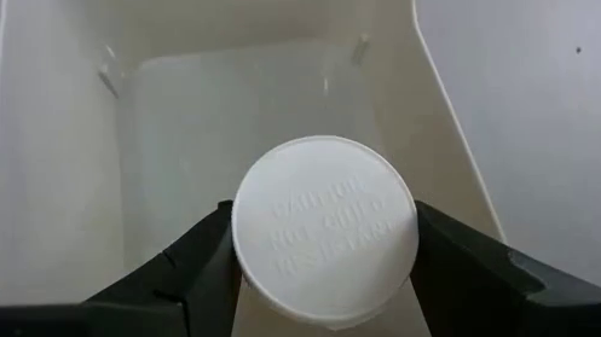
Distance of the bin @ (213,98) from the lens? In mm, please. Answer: 191
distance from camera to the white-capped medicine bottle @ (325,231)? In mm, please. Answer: 91
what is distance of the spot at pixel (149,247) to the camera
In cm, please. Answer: 16.3
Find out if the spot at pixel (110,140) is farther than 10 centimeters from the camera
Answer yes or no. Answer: yes
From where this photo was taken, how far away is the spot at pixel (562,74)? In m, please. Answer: 0.220
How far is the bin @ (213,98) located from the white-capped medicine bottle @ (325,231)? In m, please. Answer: 0.121
